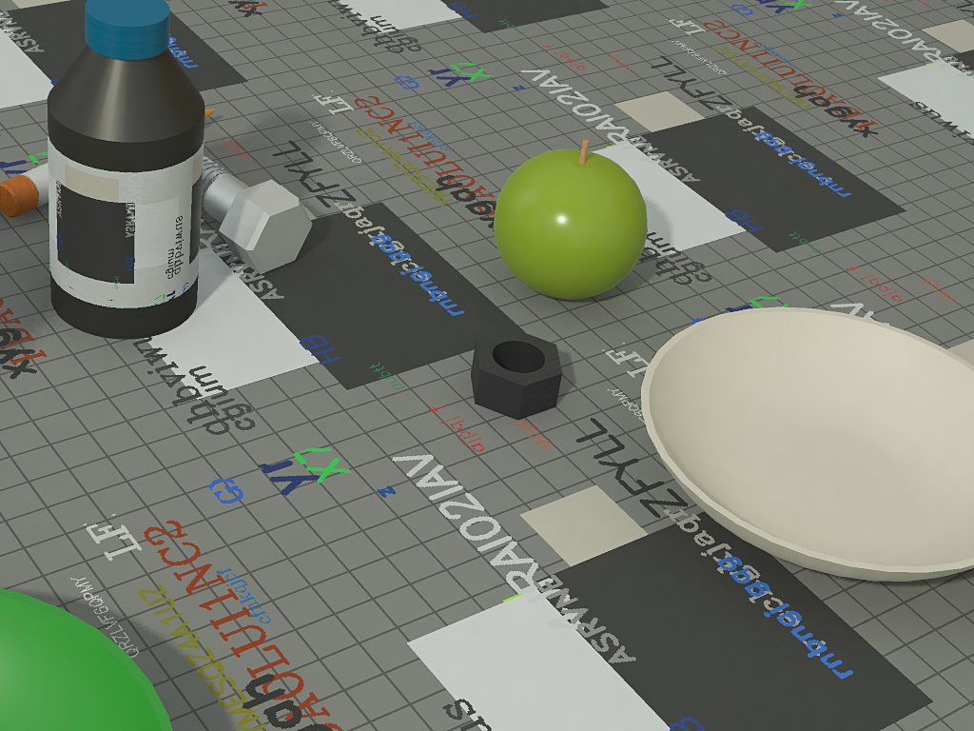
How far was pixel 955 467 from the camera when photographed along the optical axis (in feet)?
2.252

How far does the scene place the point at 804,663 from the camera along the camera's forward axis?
1.980 feet

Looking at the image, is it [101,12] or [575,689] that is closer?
[575,689]

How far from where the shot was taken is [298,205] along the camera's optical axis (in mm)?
737

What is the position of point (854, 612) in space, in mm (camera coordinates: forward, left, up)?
(627, -129, -86)

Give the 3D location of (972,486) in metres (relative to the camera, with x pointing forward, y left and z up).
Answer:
(0.676, -0.183, -0.046)

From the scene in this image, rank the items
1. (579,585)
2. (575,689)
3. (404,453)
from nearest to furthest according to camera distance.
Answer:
(575,689)
(579,585)
(404,453)

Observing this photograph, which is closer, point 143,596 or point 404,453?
point 143,596

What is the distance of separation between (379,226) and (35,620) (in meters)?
0.303

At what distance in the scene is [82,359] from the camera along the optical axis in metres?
0.684

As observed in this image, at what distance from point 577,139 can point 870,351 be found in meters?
0.216

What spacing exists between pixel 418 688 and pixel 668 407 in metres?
0.163

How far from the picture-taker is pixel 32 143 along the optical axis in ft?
2.639

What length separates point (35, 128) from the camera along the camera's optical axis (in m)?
0.815

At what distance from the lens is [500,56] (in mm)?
932

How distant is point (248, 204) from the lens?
2.400 ft

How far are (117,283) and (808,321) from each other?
272mm
